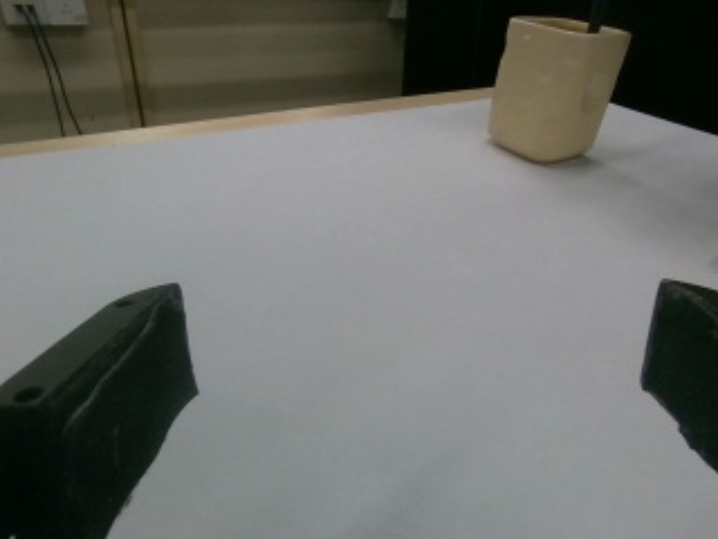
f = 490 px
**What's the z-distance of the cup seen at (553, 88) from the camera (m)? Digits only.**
0.394

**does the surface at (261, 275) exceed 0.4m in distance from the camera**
No.

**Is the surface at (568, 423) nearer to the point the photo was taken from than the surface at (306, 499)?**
No.

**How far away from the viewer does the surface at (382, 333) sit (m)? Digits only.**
0.233

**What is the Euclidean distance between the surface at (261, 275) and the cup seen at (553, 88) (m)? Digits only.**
0.290

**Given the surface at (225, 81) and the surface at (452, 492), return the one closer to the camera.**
surface at (452, 492)

